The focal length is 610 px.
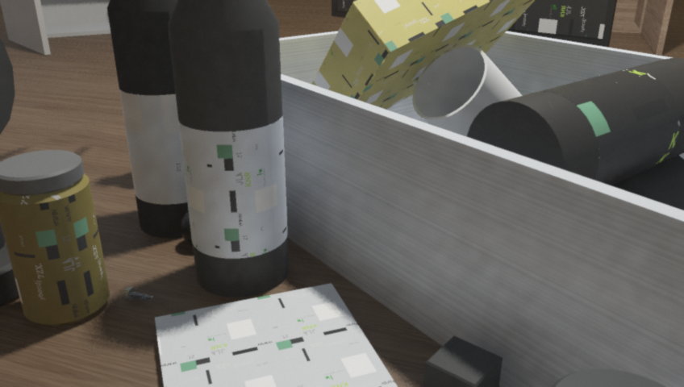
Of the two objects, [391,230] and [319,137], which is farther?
[319,137]

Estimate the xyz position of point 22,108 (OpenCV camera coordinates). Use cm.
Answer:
(-58.0, -15.4, 110.1)

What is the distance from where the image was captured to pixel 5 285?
52.5 centimetres

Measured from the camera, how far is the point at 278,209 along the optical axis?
1.751ft

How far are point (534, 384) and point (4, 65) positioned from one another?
49.5cm

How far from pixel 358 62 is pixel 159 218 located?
26.2cm

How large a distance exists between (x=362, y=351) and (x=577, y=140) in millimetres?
216

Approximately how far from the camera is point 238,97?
471mm

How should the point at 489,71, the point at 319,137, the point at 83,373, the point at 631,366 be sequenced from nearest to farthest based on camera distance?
1. the point at 631,366
2. the point at 83,373
3. the point at 319,137
4. the point at 489,71

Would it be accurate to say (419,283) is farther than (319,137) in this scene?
No

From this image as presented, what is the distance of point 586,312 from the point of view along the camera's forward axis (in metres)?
0.36

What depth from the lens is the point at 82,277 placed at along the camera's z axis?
19.45 inches

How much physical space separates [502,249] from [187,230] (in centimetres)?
33.1

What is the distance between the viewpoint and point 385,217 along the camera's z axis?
49.8cm

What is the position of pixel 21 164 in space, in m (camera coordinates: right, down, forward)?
(-0.249, -0.022, 0.472)

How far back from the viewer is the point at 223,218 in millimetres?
511

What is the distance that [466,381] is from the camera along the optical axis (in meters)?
0.39

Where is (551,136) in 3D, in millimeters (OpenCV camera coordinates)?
(140, -38, 406)

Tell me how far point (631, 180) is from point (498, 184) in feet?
0.69

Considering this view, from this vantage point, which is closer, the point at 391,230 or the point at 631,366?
the point at 631,366

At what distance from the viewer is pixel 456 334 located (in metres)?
0.46

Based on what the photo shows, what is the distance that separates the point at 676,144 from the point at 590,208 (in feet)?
0.69

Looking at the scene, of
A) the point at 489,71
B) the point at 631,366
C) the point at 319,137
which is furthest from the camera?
the point at 489,71
